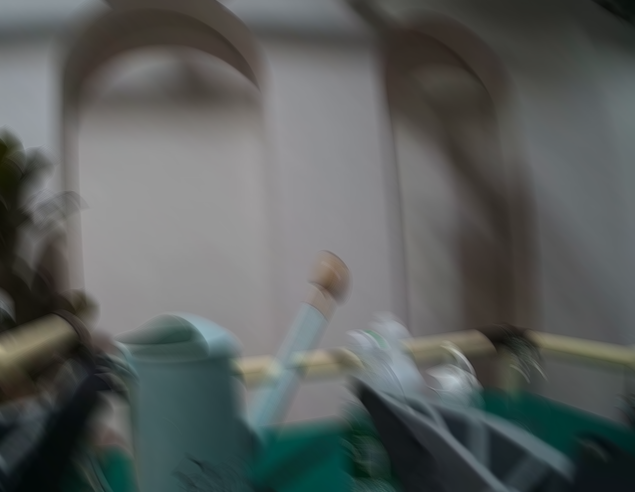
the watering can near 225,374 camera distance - 1 ft
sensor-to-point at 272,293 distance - 5 ft
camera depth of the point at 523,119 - 7 ft
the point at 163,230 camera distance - 5 ft
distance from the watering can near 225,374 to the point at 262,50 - 5 ft
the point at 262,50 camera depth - 5 ft
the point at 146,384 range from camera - 1 ft
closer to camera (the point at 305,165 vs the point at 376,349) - the point at 376,349
